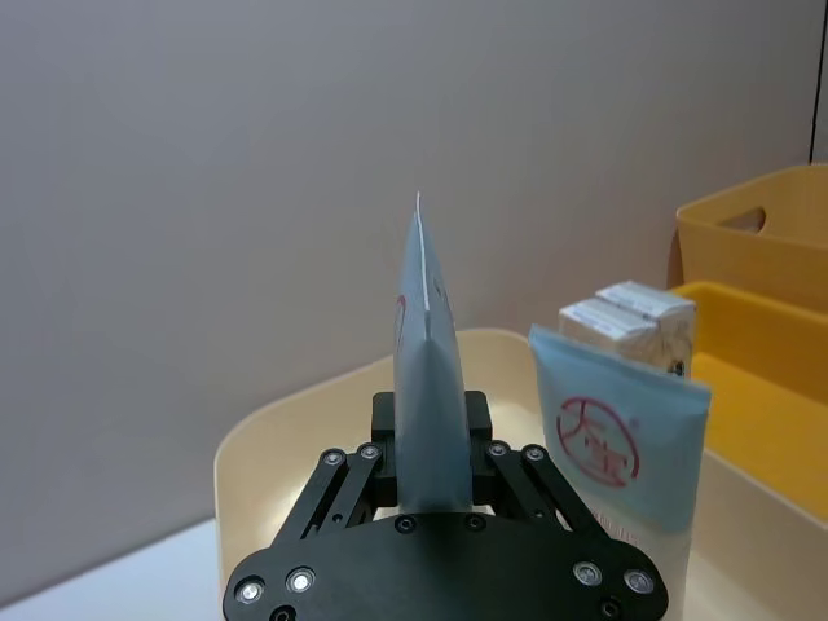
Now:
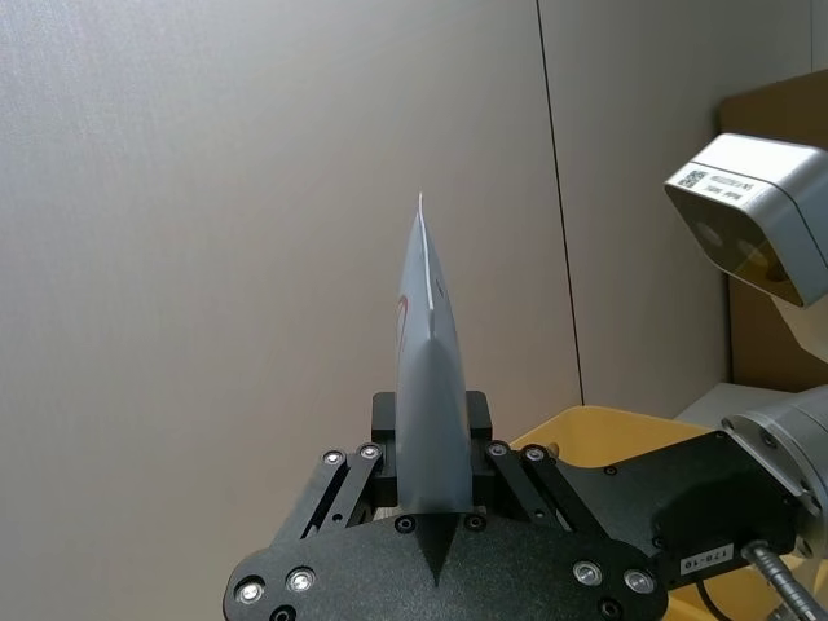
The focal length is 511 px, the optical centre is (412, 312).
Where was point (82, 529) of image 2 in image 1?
[239, 201]
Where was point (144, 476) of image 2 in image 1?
[294, 155]
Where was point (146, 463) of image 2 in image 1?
[296, 141]
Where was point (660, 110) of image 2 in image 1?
out of view
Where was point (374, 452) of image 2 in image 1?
on the gripper
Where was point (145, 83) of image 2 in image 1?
out of view
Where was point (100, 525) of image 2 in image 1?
[255, 200]
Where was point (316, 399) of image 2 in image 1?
[477, 95]
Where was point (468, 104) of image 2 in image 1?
out of view
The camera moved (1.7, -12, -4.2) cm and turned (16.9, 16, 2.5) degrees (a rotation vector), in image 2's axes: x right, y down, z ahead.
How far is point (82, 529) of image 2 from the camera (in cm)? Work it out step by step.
In image 1: (239, 201)
Lens distortion: small
Corrected for the turn = (239, 201) rotated by (-16.9, -16, -2.5) degrees = (61, 361)
Shift in y = 361 - 529 = -168 px
Pixels from centre = 361 - 312 = 49 px
Depth = (focal length * move down - pixels from centre * move ahead) / shift = (511 * (-12) - 49 * (-4.2)) / (-168) = (-6132 - (-205.8)) / (-168) = -5926.2 / (-168) = 35.3 cm
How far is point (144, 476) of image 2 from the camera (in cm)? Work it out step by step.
In image 1: (294, 155)
Lens distortion: small
Corrected for the turn = (294, 155) rotated by (-16.9, -16, -2.5) degrees = (134, 312)
Shift in y = 312 - 476 = -164 px
Pixels from centre = 312 - 312 = 0 px
Depth = (focal length * move down - pixels from centre * move ahead) / shift = (511 * (-12) - 0 * (-4.2)) / (-164) = (-6132 - 0) / (-164) = -6132 / (-164) = 37.4 cm
